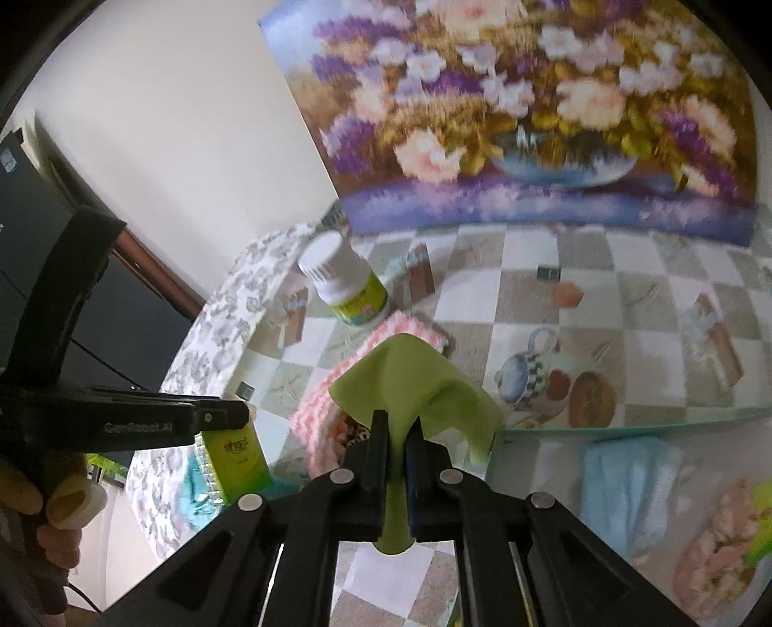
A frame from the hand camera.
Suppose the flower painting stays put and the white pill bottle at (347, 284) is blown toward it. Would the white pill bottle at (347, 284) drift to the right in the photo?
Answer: yes
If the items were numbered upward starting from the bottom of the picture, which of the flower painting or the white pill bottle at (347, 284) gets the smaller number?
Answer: the white pill bottle
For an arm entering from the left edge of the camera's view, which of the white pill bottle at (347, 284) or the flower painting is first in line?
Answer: the white pill bottle
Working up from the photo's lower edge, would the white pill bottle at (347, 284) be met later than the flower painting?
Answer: no
